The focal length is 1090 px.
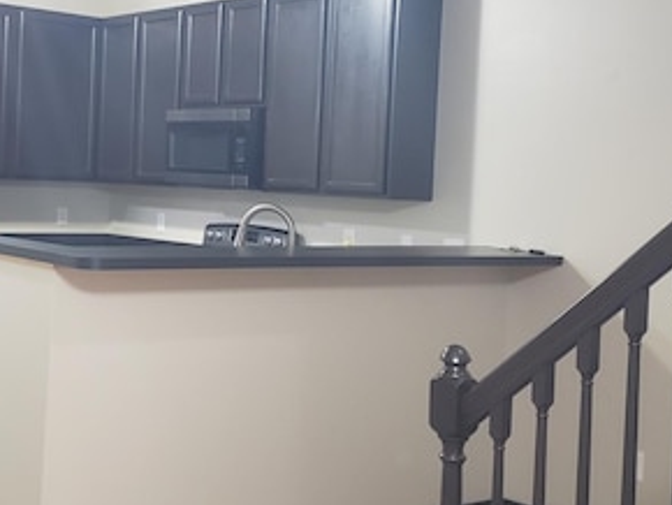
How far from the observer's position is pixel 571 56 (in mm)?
4496

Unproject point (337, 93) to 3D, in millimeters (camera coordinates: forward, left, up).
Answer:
(4999, -4, 729)

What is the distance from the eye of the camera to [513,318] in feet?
15.3

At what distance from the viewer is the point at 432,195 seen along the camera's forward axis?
5.01 m

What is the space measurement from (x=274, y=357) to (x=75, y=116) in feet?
10.4

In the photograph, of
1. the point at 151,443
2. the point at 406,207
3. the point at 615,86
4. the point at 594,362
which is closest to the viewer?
the point at 594,362

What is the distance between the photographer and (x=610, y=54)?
4.37 m

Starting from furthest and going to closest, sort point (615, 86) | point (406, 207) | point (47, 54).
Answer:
point (47, 54)
point (406, 207)
point (615, 86)

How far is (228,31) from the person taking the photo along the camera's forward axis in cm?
560

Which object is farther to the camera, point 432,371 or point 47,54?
point 47,54

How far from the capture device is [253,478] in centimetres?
384

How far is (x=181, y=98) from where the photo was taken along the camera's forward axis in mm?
5904

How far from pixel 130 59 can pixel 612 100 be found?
302cm

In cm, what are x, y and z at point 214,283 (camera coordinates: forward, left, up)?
(361, 40, -10)

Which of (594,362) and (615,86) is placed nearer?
(594,362)

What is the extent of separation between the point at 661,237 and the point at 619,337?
224 cm

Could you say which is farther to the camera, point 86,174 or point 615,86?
point 86,174

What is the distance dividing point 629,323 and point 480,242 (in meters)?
2.69

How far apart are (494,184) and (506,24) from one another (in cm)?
69

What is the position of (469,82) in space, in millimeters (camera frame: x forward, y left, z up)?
(4878, -585, 756)

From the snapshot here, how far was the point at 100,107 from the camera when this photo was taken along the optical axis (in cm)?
650

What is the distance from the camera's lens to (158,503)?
3591 millimetres

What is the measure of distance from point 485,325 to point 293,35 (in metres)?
1.69
